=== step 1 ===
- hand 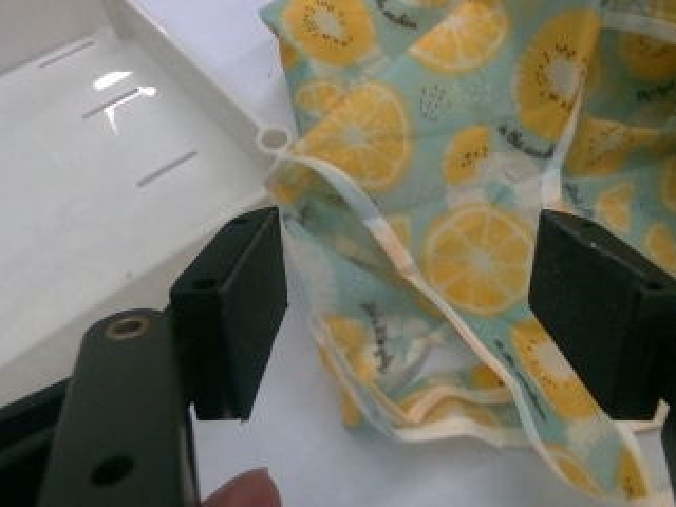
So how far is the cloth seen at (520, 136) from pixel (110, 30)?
26.9 centimetres

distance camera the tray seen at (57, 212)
24.3 centimetres

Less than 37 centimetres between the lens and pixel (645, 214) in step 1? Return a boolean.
True

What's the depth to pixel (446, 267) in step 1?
18.8 centimetres

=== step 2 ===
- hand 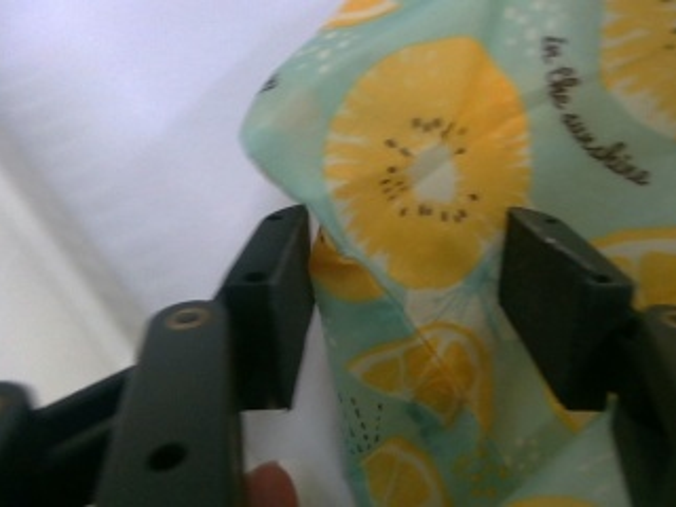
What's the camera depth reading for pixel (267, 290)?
7.6 centimetres

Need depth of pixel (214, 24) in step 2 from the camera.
14.2 centimetres

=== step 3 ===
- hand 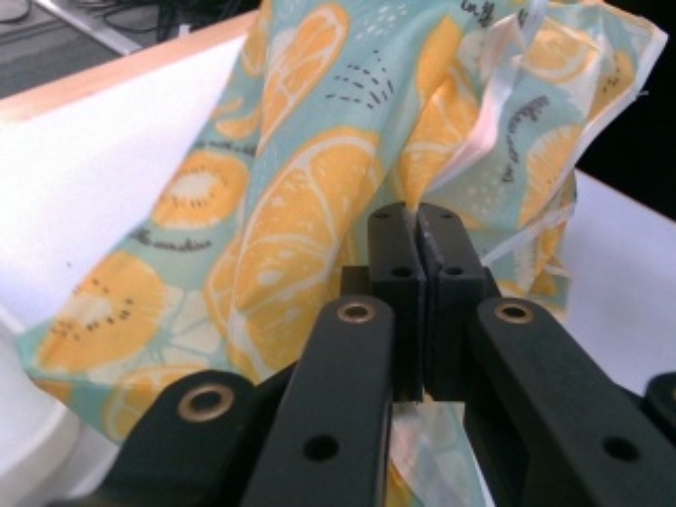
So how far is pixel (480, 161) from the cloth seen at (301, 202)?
5.6 centimetres

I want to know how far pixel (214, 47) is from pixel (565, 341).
48.4 centimetres

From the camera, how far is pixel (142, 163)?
34.7 centimetres

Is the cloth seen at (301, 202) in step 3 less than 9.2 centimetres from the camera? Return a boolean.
False

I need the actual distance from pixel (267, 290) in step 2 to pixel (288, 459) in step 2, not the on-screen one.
6.1 centimetres

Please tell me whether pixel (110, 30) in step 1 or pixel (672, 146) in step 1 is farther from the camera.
Pixel (110, 30) in step 1

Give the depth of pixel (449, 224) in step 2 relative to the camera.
10.7 centimetres

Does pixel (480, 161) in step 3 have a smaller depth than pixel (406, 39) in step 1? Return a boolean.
True

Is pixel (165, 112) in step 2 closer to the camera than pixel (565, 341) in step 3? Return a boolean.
False

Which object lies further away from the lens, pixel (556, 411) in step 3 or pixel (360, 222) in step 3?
Pixel (360, 222) in step 3

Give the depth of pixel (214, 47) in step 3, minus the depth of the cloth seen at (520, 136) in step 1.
27.4 centimetres

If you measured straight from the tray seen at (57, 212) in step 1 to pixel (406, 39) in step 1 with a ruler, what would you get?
19.7 centimetres

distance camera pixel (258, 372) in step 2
7.8 centimetres

